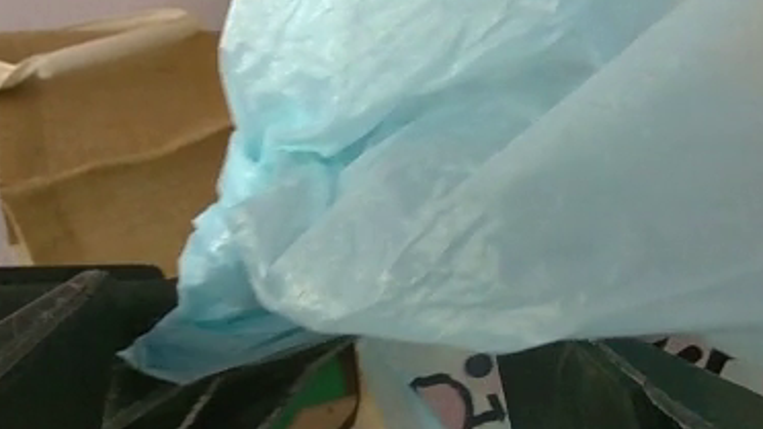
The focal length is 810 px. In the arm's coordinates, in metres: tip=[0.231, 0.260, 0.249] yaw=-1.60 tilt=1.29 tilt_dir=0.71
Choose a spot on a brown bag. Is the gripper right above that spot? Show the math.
Brown bag: at (103, 118)
Spot straight below the gripper: (302, 288)
Offset right in the picture ≈ -0.370 m
Offset up in the picture ≈ 0.031 m
Picture right, in the arm's axes = (cos(yaw), sin(yaw)) = (cos(-1.60), sin(-1.60)) = (-0.029, -1.000)
Picture up, in the arm's axes = (-sin(yaw), cos(yaw)) = (1.000, -0.029)
Move = offset right × picture right + offset up × picture up = -0.370 × (-0.029, -1.000) + 0.031 × (1.000, -0.029) = (0.042, 0.369) m
New position = tip + move = (0.231, 0.260) + (0.042, 0.369) = (0.273, 0.629) m
Length of the move = √(0.042² + 0.369²) = 0.371 m
Lined up (within 0.02 m)? 0.371 ≥ 0.02, so no
